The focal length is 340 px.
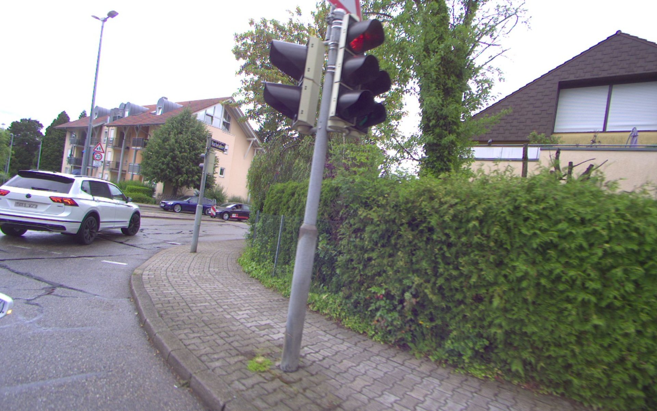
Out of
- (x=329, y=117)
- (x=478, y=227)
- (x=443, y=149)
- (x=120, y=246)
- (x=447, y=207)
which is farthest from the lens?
(x=120, y=246)

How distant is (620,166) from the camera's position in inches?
414

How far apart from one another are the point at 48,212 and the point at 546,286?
30.8 ft

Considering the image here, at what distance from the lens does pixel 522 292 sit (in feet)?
10.7

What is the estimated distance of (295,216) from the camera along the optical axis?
6.88m

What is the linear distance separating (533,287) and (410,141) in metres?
3.52

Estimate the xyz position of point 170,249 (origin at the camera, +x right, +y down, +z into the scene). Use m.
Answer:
(-4.48, 0.95, 9.51)

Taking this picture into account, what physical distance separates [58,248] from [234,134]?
36.0 metres

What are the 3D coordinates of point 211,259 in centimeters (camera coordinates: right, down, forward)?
(-294, 107, 841)

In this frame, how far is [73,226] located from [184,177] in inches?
957

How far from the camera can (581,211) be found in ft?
9.89

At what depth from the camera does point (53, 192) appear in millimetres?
7625

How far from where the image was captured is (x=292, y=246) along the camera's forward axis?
6945 mm

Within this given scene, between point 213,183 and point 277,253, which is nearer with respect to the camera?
point 277,253

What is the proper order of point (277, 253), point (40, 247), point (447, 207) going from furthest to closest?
1. point (40, 247)
2. point (277, 253)
3. point (447, 207)

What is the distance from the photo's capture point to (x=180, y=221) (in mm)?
18643

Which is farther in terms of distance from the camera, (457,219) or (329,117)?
(457,219)

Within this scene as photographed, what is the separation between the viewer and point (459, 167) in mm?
6541

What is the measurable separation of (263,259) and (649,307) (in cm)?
620

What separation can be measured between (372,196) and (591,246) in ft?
7.56

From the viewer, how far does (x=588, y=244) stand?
299 cm

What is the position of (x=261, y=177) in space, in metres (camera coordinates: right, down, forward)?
(-2.24, -1.16, 11.07)

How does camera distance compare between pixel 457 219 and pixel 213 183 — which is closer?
pixel 457 219
